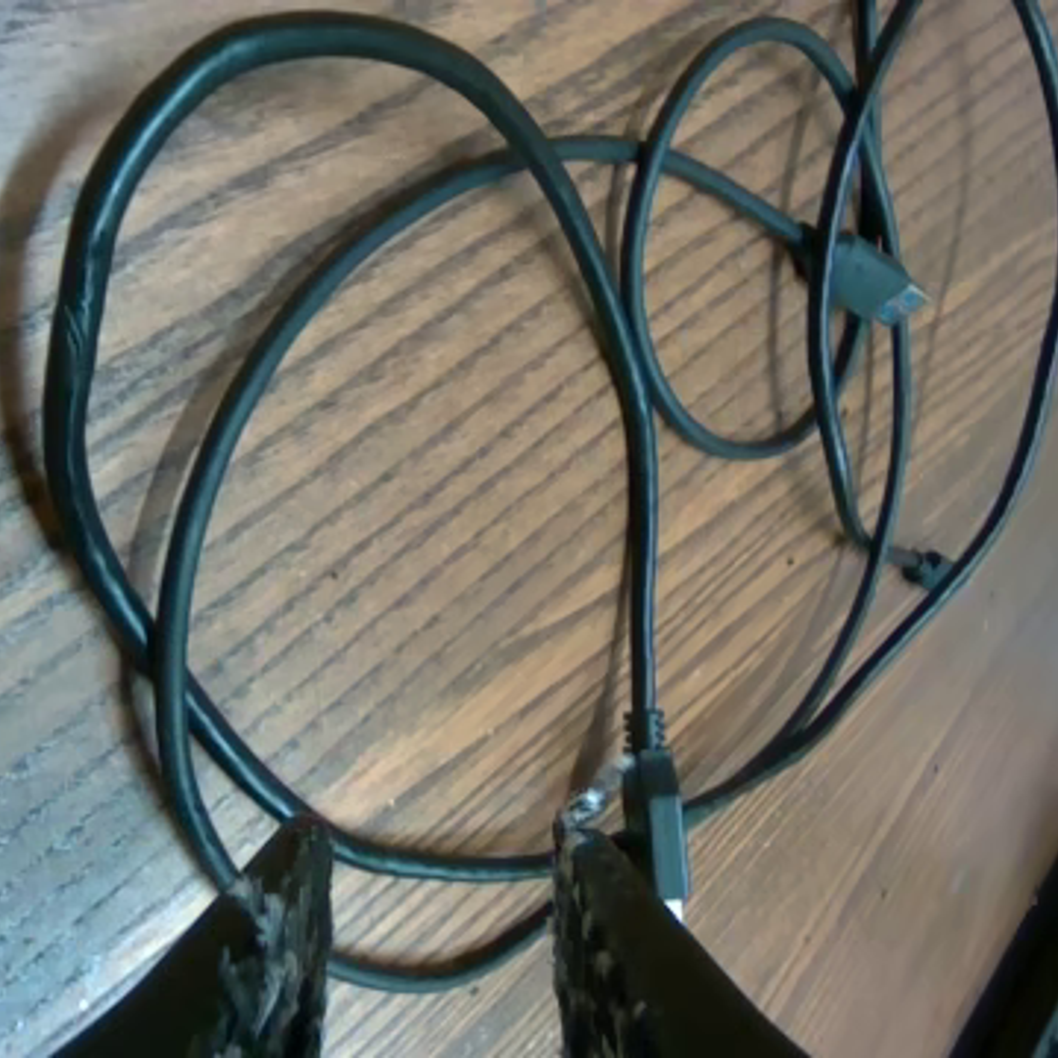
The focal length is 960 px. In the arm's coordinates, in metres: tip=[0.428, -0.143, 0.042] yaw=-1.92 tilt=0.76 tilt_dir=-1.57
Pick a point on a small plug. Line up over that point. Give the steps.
Small plug: pixel (656, 800)
Where the gripper would land: (205, 713)
Error right in the image ≈ 0.087 m
Error up in the image ≈ -0.037 m
Image right, in the arm's axes = (cos(yaw), sin(yaw)) = (cos(-1.92), sin(-1.92)) = (-0.342, -0.940)
Image up, in the arm's axes = (-sin(yaw), cos(yaw)) = (0.940, -0.342)
Move = error right × image right + error up × image up = 0.087 × (-0.342, -0.940) + (-0.037) × (0.940, -0.342) = (-0.065, -0.069) m
Goal = tip + move = (0.428, -0.143) + (-0.065, -0.069) = (0.363, -0.212) m
Distance to move = √((-0.065)² + (-0.069)²) = 0.095 m
Already lined up (within 0.02 m)? 0.095 ≥ 0.02, so no
